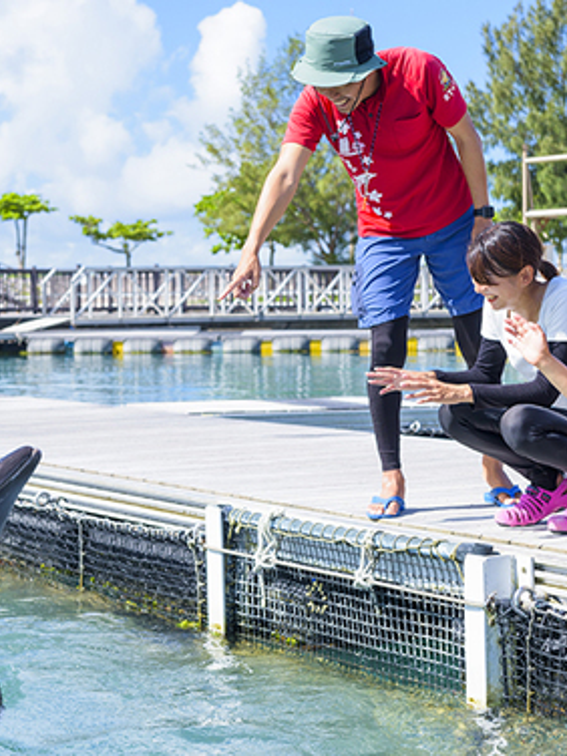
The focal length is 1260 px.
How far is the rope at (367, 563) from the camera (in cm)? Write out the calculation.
Endpoints: (371, 529), (362, 589)
True size ≈ 20.5 cm
Size in pixels = √((371 − 362)² + (589 − 529)²) = 61 px
Distance = focal length × true size / size in pixels = 1260 × 20.5 / 61 = 423.4 cm
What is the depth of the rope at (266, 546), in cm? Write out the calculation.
Endpoints: (266, 511), (259, 573)
True size ≈ 23.1 cm
Size in pixels = √((266 − 259)² + (573 − 511)²) = 62 px
Distance = focal length × true size / size in pixels = 1260 × 23.1 / 62 = 469.5 cm
